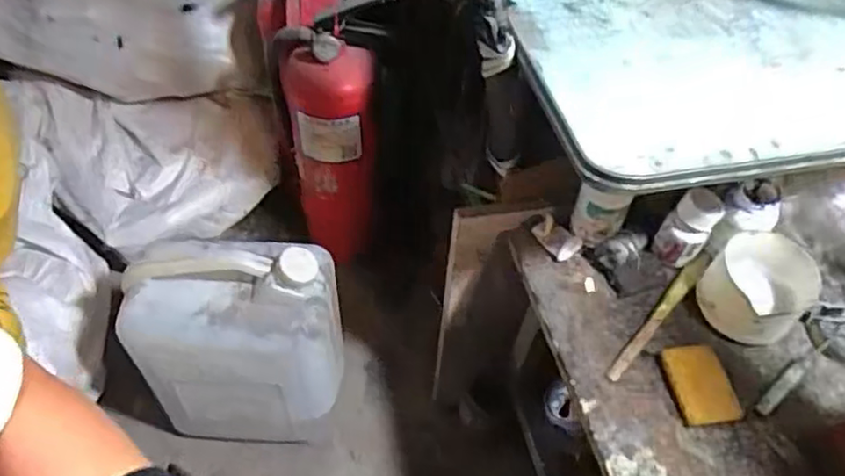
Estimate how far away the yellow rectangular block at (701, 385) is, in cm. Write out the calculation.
Opposite edges: (683, 345), (718, 423)
Actual size ~ 7.5 cm
Size in the image = sqrt((718 - 683)**2 + (423 - 345)**2) = 85 px
Focal length ~ 650 px
Distance = focal length * actual size / size in the image = 650 * 7.5 / 85 = 57.4 cm
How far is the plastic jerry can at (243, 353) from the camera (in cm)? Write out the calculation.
Opposite edges: (119, 340), (343, 340)
Actual size ~ 28.3 cm
Size in the image = 343 - 119 = 224 px
Distance = focal length * actual size / size in the image = 650 * 28.3 / 224 = 82.1 cm
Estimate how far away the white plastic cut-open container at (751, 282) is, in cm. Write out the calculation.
Opposite edges: (796, 242), (721, 334)
Actual size ~ 11.1 cm
Size in the image = sqrt((796 - 721)**2 + (334 - 242)**2) = 119 px
Distance = focal length * actual size / size in the image = 650 * 11.1 / 119 = 60.6 cm
